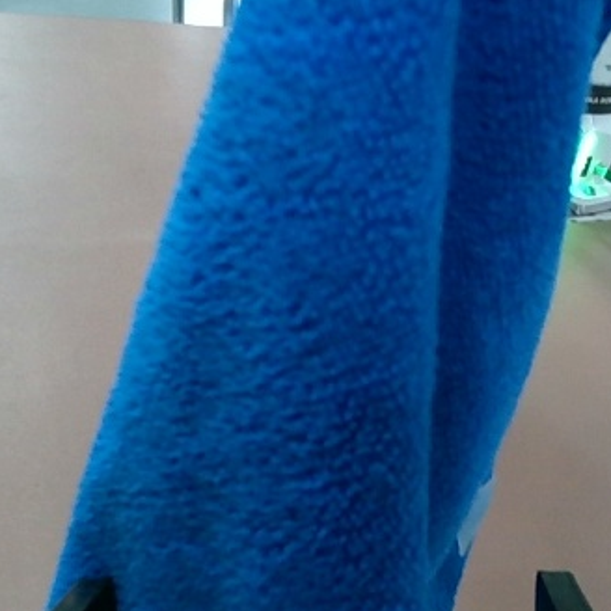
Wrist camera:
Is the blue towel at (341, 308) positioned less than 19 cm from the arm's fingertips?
Yes
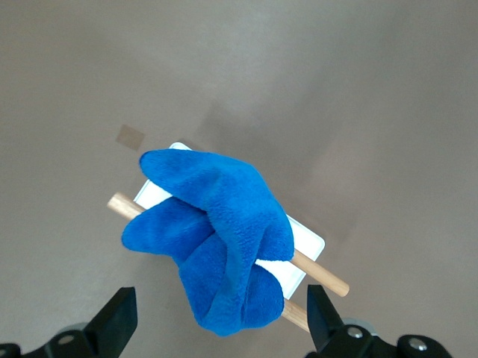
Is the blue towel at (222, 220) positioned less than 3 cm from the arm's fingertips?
No
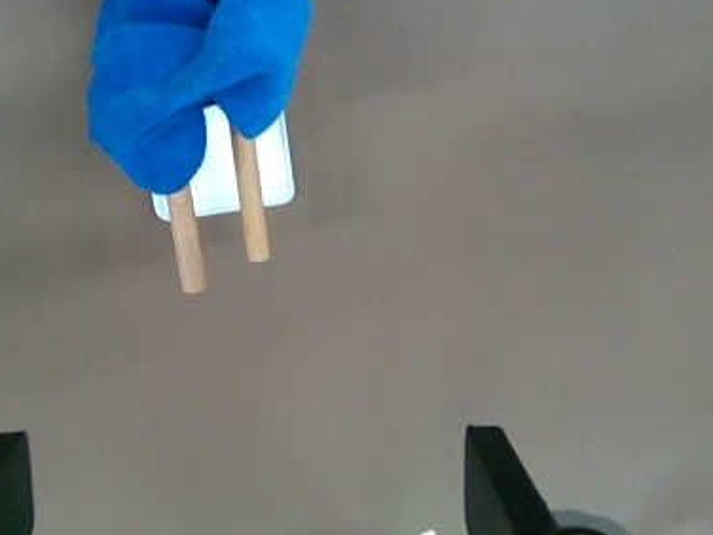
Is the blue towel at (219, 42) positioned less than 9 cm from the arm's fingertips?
No
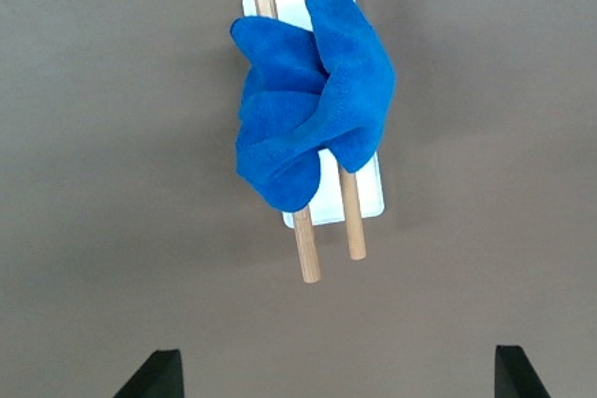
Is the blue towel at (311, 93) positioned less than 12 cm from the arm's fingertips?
No
